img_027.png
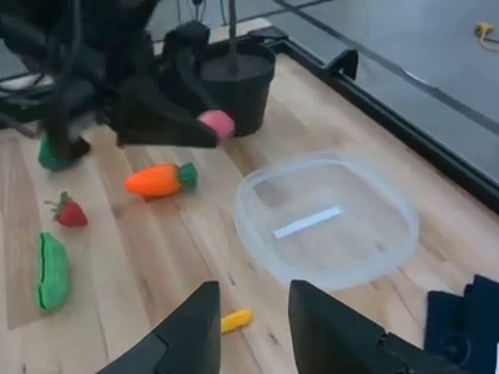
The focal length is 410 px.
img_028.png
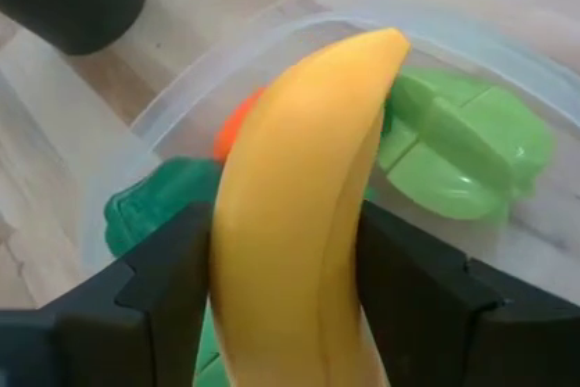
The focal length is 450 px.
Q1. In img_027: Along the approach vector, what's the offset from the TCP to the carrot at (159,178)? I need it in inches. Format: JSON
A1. {"estimate_in": 15.5}

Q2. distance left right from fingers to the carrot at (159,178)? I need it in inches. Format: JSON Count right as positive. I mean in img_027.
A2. {"right_in": -3.3}

